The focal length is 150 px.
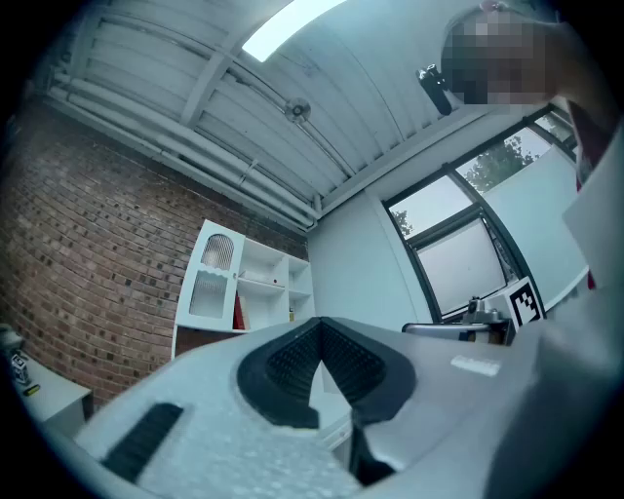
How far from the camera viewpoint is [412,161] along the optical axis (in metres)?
1.388

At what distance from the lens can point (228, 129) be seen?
111.6 centimetres

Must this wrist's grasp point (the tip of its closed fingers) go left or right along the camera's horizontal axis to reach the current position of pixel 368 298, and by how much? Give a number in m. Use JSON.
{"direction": "right", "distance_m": 0.474}

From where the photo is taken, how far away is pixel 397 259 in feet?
3.889

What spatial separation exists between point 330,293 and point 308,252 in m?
0.704

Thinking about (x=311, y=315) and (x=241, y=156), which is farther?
(x=241, y=156)

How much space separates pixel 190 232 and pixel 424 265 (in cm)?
214.0

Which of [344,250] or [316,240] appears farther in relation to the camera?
[316,240]

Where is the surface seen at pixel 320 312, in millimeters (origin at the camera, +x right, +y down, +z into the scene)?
(62, 715, 1542)

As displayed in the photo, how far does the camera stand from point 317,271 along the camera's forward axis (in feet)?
5.907

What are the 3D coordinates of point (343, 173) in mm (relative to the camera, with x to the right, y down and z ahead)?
(373, -950, 1755)

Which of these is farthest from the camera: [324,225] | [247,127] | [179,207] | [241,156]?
[324,225]

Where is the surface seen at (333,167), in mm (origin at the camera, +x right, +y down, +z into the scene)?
(237, -995, 1670)

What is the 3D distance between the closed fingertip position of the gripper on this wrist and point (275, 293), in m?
1.161

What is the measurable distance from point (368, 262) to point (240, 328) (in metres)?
1.201

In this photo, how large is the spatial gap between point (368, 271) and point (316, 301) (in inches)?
27.34

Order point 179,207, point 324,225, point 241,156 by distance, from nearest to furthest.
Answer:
point 179,207
point 241,156
point 324,225

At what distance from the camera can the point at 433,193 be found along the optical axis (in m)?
1.391

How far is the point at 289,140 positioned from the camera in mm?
1344

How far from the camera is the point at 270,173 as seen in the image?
1.638 metres

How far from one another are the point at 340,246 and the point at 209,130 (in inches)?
75.79

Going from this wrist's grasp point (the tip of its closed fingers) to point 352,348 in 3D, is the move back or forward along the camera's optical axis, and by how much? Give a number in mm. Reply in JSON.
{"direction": "back", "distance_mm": 40}

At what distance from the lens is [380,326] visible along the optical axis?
1.073 metres

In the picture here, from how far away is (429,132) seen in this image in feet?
3.694

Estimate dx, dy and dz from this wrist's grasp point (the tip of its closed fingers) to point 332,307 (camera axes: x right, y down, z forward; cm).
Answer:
(18.2, 56.9, 134.7)

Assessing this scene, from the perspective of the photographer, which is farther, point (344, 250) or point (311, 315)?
point (344, 250)

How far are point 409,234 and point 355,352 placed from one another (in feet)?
5.737
